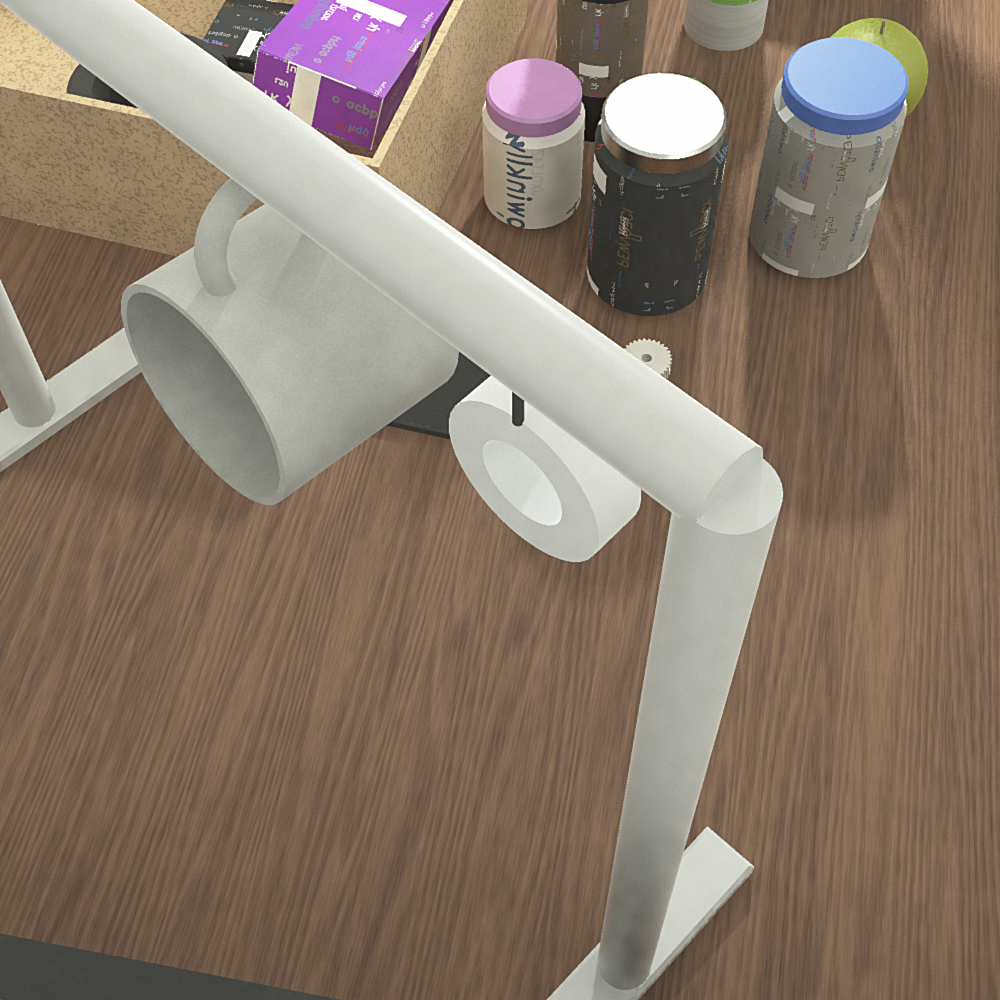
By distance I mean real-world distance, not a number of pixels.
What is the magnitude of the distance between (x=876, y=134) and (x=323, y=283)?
489 millimetres

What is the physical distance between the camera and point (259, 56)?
0.903 m

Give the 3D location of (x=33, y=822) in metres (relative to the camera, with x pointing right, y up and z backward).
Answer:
(-0.239, -0.165, -0.727)

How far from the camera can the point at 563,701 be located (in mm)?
762

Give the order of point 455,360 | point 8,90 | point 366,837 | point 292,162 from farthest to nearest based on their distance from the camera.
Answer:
point 8,90 → point 366,837 → point 455,360 → point 292,162

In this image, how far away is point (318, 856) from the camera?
2.348 ft

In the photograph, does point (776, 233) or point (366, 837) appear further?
point (776, 233)

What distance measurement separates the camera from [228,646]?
2.566 feet

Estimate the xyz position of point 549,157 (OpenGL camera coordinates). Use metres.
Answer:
(0.031, 0.216, -0.896)

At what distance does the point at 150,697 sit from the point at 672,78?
1.512 feet

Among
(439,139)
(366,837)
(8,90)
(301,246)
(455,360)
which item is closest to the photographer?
(301,246)

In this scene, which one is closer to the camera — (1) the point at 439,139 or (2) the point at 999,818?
(2) the point at 999,818

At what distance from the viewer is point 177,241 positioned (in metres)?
0.931

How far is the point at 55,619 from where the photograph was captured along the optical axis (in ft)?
2.600

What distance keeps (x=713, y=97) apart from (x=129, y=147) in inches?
13.92

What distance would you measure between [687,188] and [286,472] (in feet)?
1.425

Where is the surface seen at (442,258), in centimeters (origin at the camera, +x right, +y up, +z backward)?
(-1.5, 6.2, -36.6)

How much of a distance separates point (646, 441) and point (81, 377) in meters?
0.613

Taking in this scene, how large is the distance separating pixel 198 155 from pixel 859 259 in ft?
1.392

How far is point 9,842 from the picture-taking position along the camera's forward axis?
0.721 metres

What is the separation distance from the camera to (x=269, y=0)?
108.6 centimetres

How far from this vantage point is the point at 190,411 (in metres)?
0.511

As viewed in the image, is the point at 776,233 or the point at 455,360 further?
the point at 776,233
